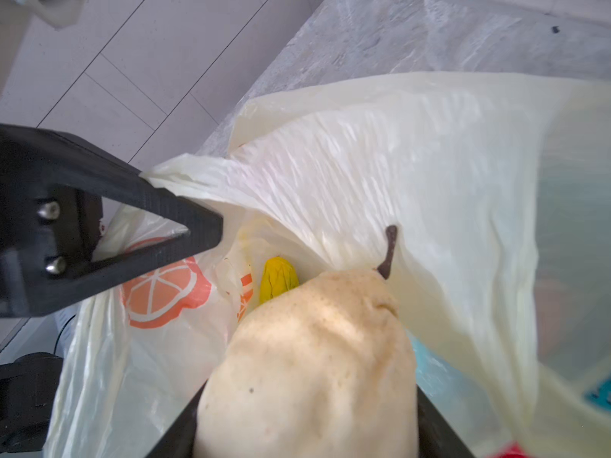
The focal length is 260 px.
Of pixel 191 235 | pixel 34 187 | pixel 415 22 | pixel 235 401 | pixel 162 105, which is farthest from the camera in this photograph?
pixel 162 105

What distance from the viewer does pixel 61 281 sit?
0.353 ft

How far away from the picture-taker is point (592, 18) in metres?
0.298

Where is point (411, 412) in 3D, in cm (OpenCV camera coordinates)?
(2.9, 4.7, 6.6)

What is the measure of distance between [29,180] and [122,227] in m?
0.037

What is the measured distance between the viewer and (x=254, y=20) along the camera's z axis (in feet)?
1.825

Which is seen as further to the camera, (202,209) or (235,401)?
(202,209)

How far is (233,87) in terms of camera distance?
593 millimetres

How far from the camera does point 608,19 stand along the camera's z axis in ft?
0.953

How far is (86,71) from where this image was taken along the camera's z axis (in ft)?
1.451

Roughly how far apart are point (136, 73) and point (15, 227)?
1.642ft

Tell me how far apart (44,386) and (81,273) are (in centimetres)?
29.5

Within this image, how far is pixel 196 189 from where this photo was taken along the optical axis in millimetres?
123

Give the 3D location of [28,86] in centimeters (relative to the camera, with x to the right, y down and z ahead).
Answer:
(-40.9, -19.8, 41.0)

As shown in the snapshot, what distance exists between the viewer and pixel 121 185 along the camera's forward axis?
0.109 metres

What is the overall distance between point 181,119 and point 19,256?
0.534 metres

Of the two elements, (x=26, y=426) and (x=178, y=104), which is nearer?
(x=26, y=426)
